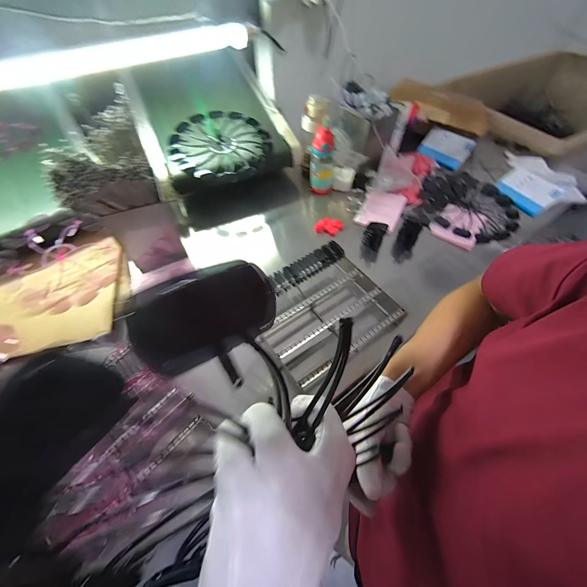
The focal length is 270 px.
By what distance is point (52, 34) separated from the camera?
1184 mm

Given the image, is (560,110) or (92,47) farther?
(560,110)

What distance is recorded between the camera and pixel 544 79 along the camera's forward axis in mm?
1655

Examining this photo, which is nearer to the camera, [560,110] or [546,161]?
[546,161]

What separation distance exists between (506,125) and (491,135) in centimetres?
5.9

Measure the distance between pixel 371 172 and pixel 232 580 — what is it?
1.145m

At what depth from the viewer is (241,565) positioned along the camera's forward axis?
144 millimetres

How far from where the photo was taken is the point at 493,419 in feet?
0.744

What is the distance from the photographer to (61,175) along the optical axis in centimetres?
51.2

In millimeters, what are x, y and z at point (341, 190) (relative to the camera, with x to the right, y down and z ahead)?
(175, -379, 984)

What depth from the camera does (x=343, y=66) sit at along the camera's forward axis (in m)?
1.042

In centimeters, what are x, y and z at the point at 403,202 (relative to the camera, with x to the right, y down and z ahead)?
(37.9, -31.3, 92.6)

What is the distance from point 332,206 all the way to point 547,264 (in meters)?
0.811

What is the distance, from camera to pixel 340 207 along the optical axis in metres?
1.002

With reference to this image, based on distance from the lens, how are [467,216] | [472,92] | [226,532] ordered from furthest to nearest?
[472,92] > [467,216] > [226,532]

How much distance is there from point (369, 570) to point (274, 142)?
3.559 feet

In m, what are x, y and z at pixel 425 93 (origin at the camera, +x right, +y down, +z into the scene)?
(0.562, -0.850, 1.140)

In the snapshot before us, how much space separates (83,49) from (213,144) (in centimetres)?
102.3

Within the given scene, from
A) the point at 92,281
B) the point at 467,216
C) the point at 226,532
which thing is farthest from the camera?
the point at 467,216

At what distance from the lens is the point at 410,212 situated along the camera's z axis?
91.6 cm

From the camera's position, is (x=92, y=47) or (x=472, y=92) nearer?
(x=92, y=47)

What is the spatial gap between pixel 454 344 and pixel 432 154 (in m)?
0.995

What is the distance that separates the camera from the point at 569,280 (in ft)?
0.740
